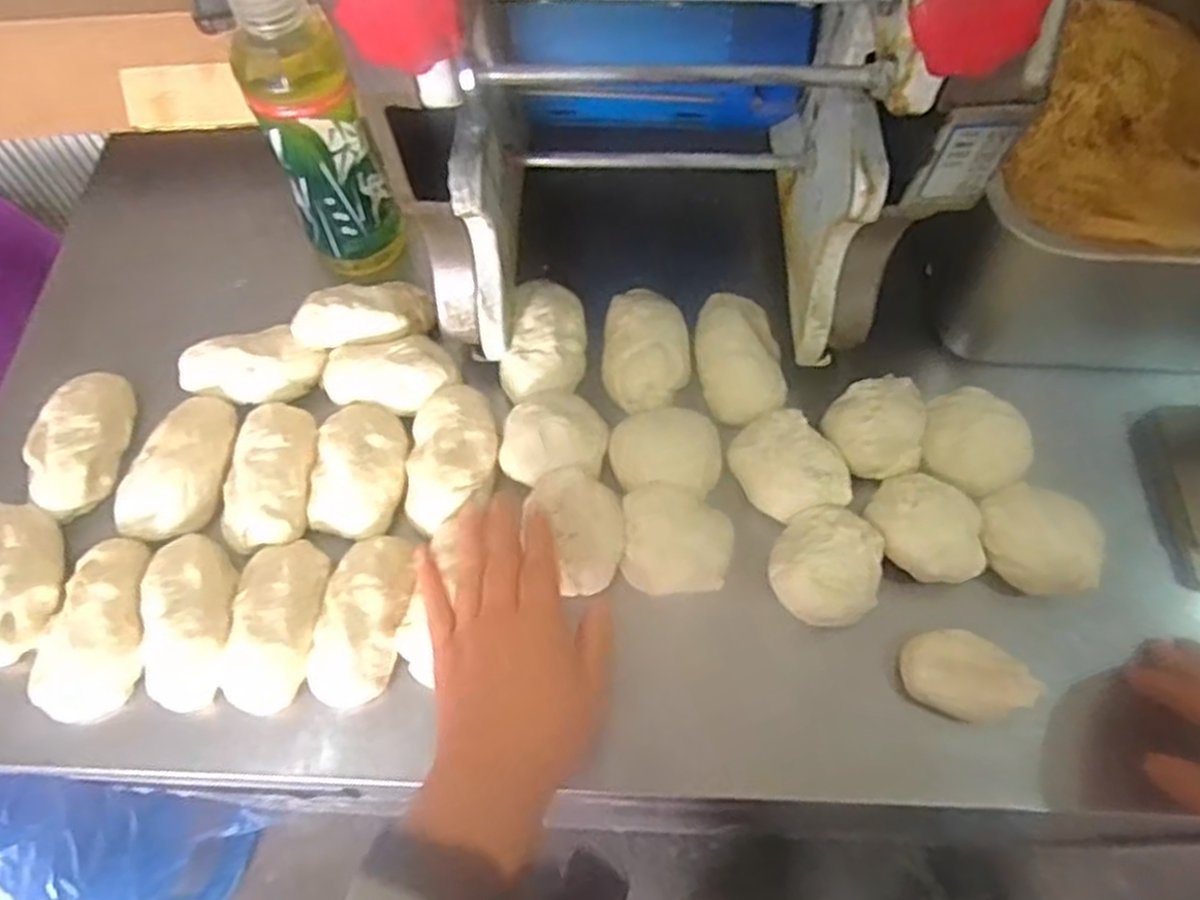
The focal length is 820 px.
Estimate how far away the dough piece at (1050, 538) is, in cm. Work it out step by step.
Edge pixels: (981, 538), (1105, 538)
Actual span ≈ 7.7 cm
Span in the image = 1105 − 981 = 124 px
Distance = focal length × actual span / span in the image = 820 × 7.7 / 124 = 50.9 cm
